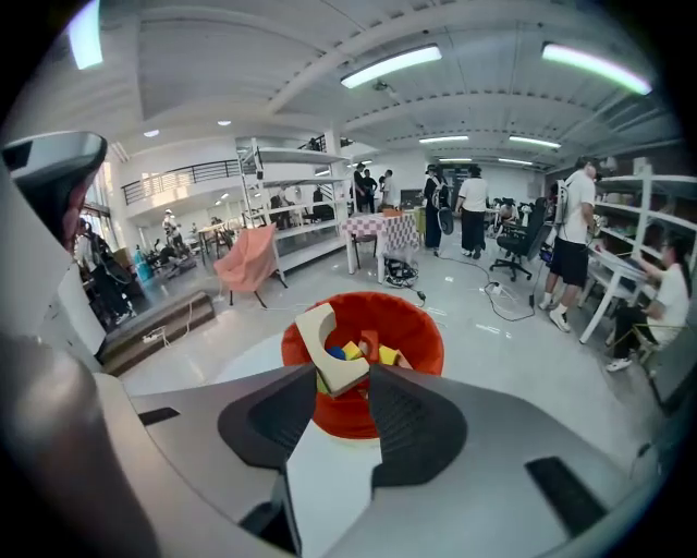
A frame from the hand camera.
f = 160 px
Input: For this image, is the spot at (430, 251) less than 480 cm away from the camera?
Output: yes
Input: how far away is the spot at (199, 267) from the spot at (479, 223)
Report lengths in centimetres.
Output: about 529.9 cm
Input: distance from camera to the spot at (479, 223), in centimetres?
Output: about 214.2 cm
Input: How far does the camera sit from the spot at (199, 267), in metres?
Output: about 2.775 m
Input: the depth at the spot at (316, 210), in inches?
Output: about 175.6 in
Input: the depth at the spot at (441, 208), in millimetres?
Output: about 2420 mm
